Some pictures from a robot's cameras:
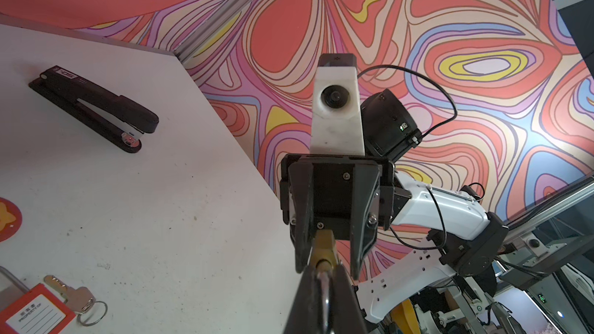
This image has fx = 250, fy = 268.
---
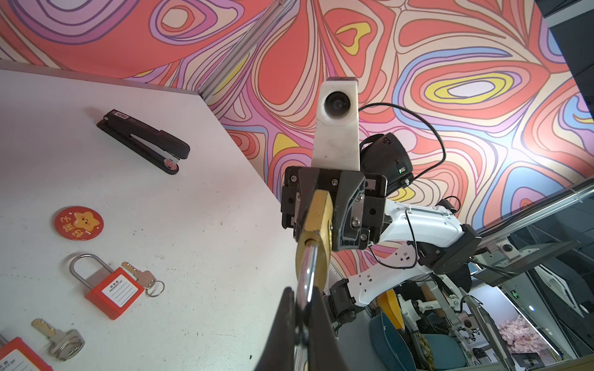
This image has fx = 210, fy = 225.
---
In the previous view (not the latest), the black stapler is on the left.
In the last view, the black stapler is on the left.
